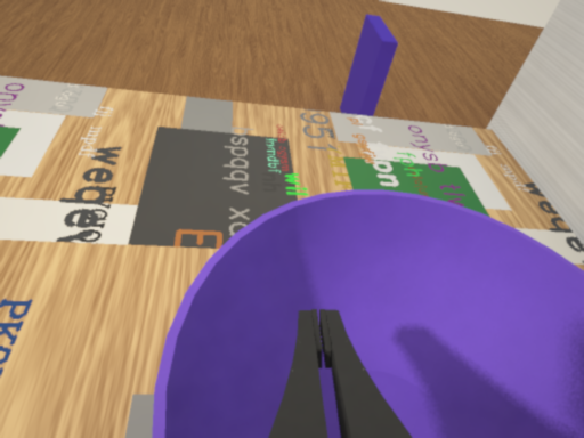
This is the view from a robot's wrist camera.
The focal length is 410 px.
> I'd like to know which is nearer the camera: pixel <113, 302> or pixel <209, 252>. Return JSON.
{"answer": "pixel <113, 302>"}
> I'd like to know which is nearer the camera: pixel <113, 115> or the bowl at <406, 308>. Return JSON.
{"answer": "bowl at <406, 308>"}
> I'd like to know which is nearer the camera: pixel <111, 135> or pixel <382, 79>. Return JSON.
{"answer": "pixel <111, 135>"}
